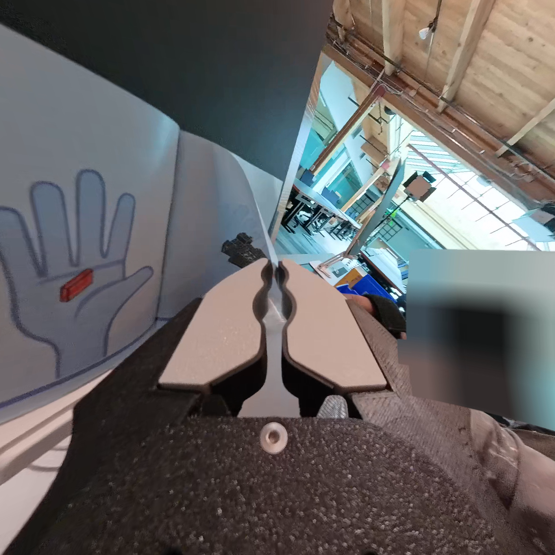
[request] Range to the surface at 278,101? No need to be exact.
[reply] The depth is 0.16 m.
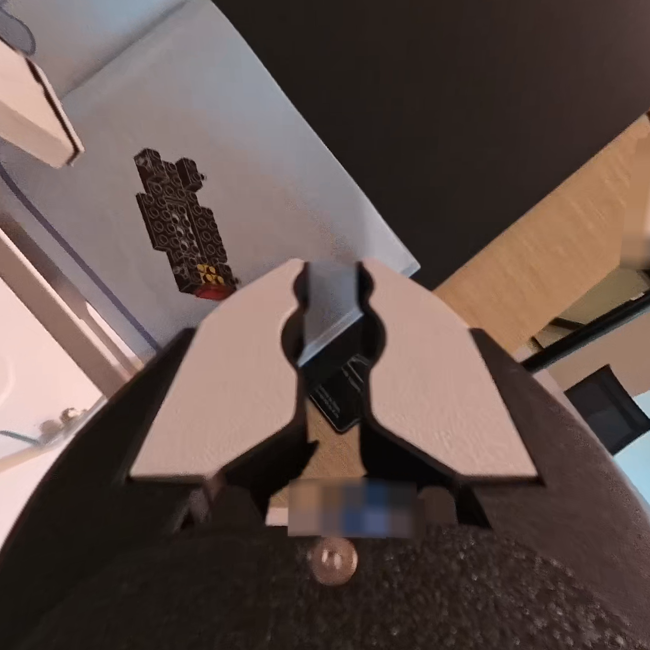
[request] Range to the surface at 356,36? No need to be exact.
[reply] The depth is 0.14 m.
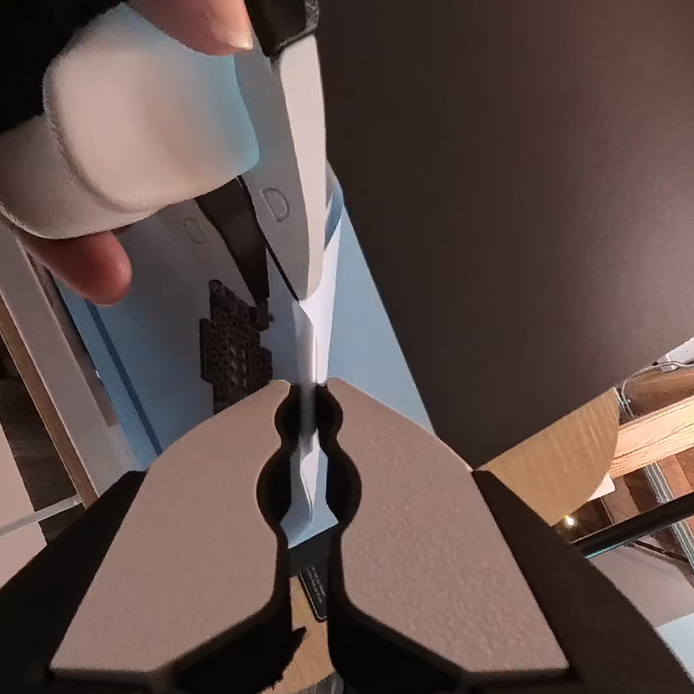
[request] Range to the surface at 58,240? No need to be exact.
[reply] The depth is 0.12 m.
